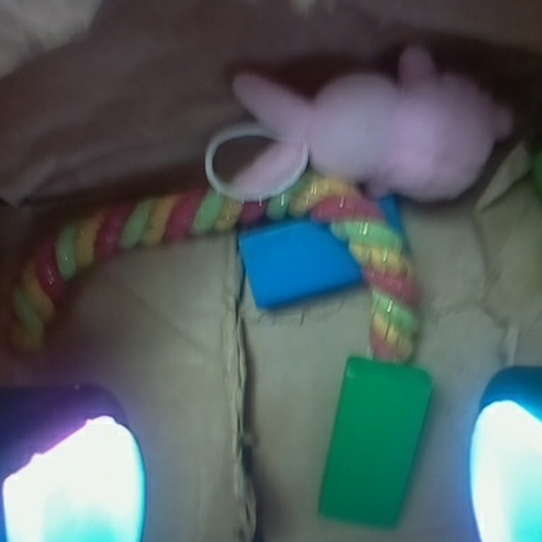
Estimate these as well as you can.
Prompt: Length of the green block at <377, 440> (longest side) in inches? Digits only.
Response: 2.4

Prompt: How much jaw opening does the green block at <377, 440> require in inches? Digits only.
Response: 1.2

